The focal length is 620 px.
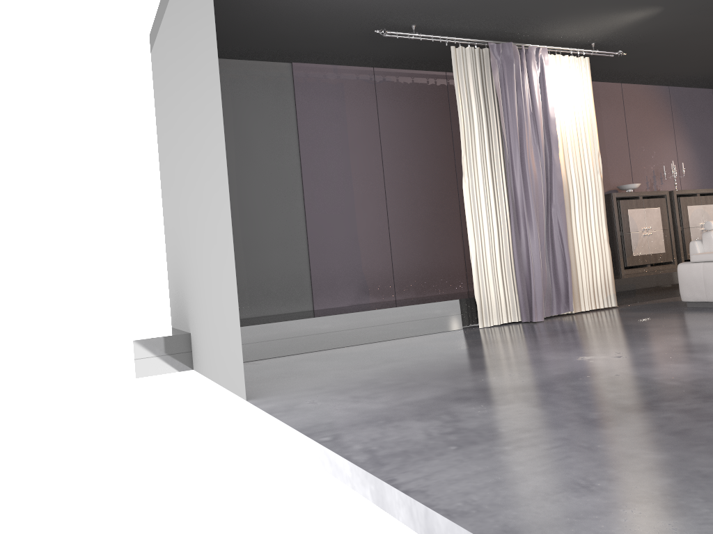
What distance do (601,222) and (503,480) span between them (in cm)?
556

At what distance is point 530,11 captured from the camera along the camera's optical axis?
5.91 meters

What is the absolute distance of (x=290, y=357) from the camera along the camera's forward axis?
207 inches

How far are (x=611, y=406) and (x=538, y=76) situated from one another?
4615 mm

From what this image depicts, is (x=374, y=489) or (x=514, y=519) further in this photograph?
(x=374, y=489)

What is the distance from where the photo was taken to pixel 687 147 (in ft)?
30.6

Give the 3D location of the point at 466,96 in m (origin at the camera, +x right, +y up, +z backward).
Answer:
(1.11, 1.41, -6.21)

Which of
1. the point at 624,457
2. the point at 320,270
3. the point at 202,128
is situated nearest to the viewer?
the point at 624,457

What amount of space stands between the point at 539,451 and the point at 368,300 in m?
4.72

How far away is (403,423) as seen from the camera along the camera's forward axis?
272 centimetres

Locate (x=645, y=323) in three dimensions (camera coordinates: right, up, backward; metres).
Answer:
(2.48, -0.75, -5.29)

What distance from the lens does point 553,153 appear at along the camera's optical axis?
646 centimetres

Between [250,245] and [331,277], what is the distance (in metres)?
0.96

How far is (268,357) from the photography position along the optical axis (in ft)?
17.4

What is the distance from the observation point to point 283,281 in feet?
21.2

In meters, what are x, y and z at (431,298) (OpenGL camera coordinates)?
(0.81, -0.68, -6.70)

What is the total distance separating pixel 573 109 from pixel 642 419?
5.06 meters

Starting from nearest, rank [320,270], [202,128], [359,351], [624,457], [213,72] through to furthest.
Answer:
[624,457], [213,72], [202,128], [359,351], [320,270]

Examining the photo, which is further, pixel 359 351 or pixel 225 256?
pixel 359 351

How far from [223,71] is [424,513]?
5495mm

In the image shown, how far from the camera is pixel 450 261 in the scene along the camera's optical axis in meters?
7.35

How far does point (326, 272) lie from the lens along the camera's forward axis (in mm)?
6668
